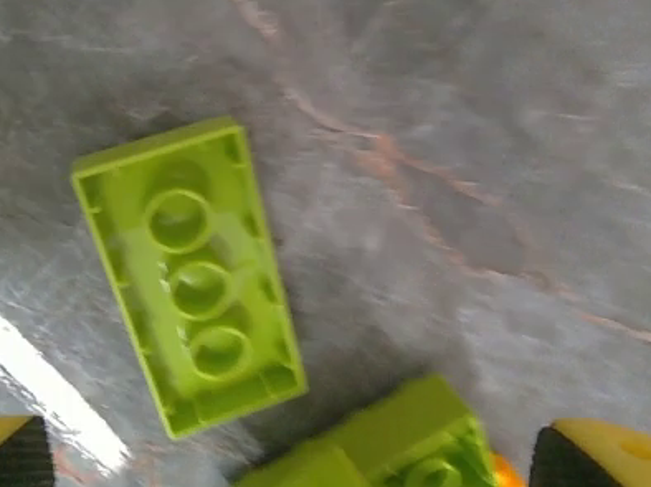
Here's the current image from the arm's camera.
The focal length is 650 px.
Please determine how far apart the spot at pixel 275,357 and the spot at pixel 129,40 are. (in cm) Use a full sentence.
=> The spot at pixel 129,40 lies at a distance from the spot at pixel 275,357 of about 7.5cm.
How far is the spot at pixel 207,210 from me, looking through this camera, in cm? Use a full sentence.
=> As far as I can tell, the spot at pixel 207,210 is 12.3cm from the camera.
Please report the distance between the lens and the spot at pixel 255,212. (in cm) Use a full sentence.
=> As far as I can tell, the spot at pixel 255,212 is 12.6cm from the camera.
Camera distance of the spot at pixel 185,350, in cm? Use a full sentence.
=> Measured from the camera, the spot at pixel 185,350 is 13.6cm away.
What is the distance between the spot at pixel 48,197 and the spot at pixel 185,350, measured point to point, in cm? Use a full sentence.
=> The distance from the spot at pixel 48,197 to the spot at pixel 185,350 is 4.2cm.
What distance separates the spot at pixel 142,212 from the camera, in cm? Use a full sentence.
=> The depth of the spot at pixel 142,212 is 12.0cm.
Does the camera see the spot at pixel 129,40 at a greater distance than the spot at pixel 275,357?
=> no
